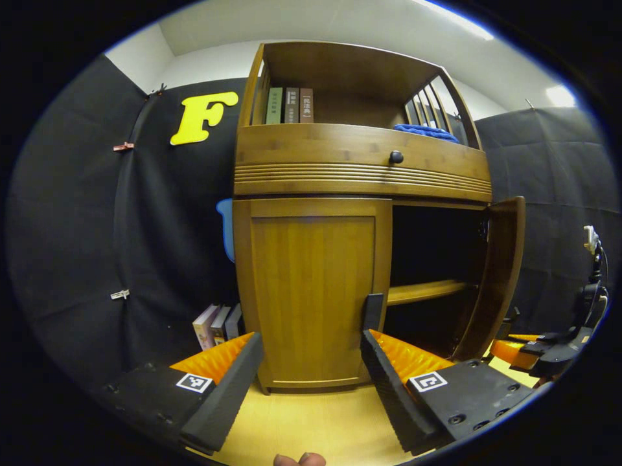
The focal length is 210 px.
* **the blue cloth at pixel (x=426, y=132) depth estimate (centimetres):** 41.4
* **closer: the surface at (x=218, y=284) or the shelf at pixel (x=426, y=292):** shelf at pixel (x=426, y=292)
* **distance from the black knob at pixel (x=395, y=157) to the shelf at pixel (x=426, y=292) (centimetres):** 33.1
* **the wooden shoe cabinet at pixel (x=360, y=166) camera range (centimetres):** 33.8
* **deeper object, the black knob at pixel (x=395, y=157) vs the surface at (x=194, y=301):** surface at (x=194, y=301)
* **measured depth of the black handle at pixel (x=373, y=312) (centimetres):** 33.4
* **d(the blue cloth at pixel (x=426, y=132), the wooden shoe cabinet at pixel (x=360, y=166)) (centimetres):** 27.5
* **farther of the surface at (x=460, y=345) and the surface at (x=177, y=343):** surface at (x=177, y=343)
